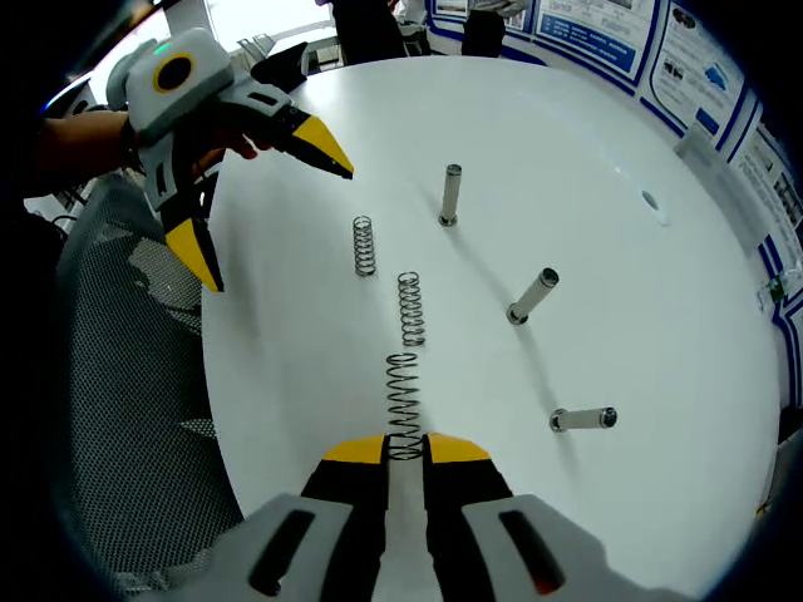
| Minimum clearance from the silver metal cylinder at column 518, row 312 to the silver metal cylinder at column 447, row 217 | 8.6 cm |
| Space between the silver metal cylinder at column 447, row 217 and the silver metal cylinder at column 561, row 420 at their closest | 16.6 cm |
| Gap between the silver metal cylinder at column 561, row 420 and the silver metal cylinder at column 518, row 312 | 6.7 cm |
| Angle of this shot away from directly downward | 25° |
